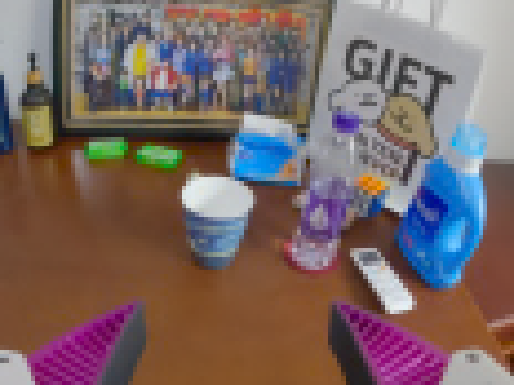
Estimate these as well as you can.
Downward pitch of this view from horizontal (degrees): 35 degrees
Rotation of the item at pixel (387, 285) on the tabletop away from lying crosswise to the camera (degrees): 79 degrees
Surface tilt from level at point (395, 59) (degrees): 90 degrees
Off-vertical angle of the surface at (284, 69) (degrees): 11 degrees
